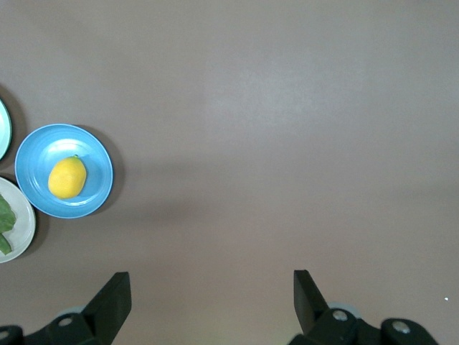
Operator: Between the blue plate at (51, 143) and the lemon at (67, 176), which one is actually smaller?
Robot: The lemon
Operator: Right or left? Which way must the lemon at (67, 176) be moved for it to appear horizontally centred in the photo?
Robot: Right
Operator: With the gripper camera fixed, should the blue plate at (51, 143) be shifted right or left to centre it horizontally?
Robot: Right
